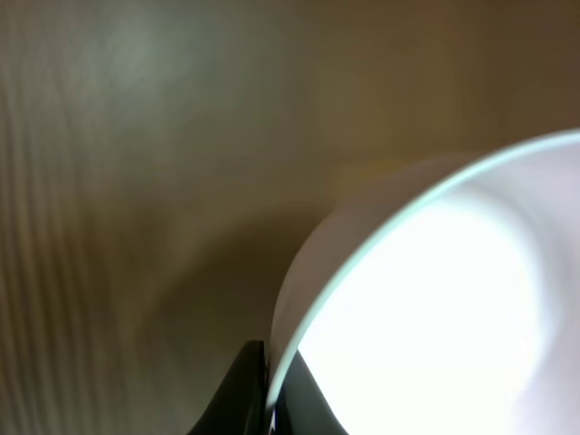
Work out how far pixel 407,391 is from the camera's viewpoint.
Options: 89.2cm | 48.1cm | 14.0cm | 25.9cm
14.0cm
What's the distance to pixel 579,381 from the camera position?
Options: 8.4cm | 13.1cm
13.1cm
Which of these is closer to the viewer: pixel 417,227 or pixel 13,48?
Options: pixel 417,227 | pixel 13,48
pixel 417,227
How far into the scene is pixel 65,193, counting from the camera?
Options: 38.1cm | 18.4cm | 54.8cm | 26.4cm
18.4cm
